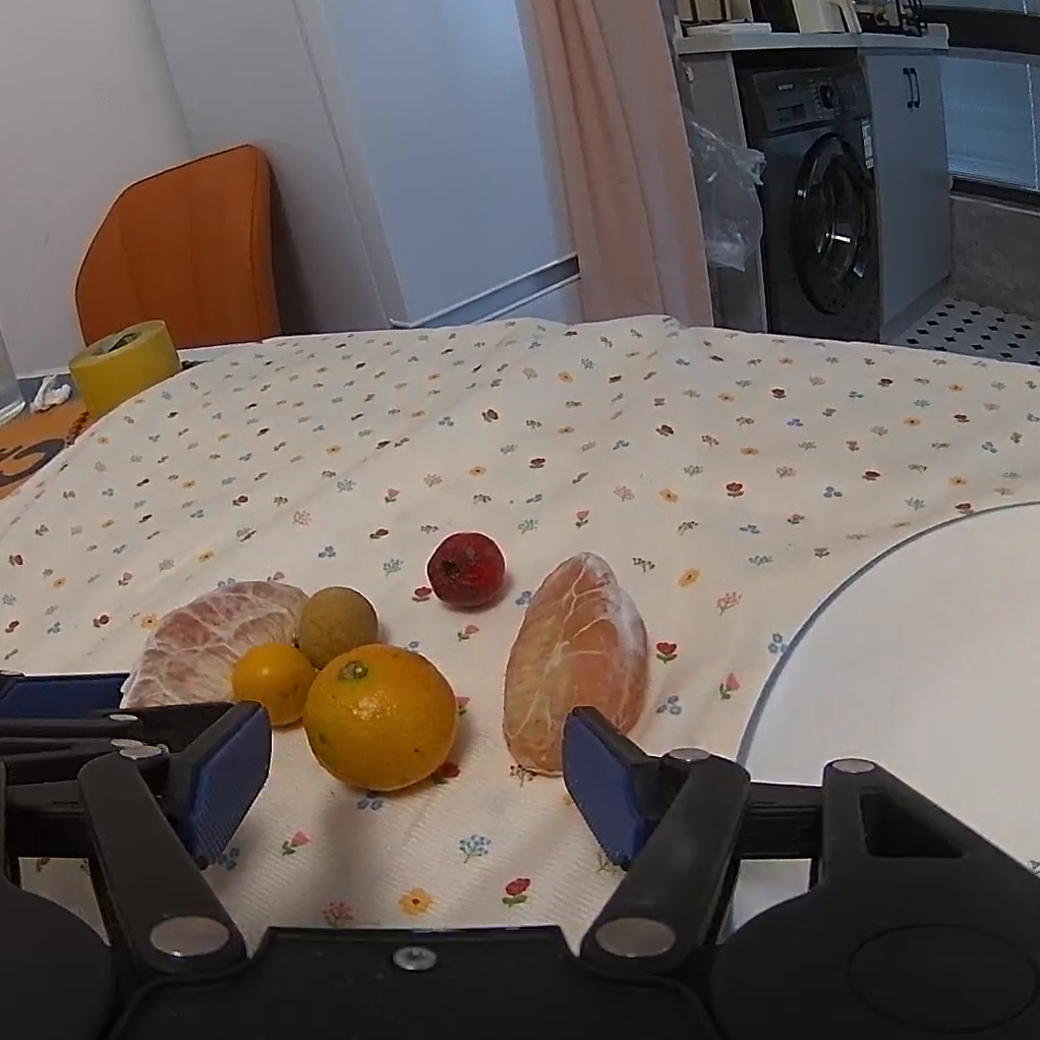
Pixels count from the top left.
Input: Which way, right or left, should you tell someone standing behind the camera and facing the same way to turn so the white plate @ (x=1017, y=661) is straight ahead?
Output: right
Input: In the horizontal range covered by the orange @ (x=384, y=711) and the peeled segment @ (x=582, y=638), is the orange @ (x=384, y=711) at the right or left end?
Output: left
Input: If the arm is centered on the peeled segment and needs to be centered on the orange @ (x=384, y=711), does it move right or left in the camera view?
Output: left
